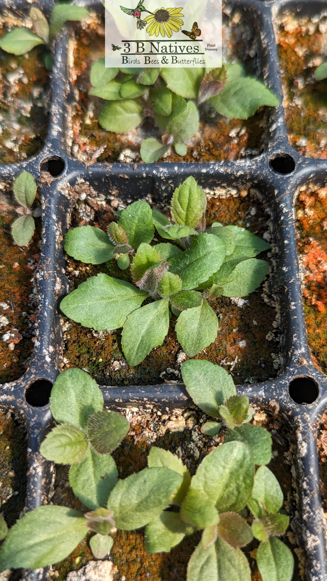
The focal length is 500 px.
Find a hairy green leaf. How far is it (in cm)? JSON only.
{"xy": [102, 302], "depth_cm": 9.5}
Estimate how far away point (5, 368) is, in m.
0.095
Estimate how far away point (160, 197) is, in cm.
10.9
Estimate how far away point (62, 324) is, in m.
0.099
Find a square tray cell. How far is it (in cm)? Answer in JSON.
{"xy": [234, 315], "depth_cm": 9.9}
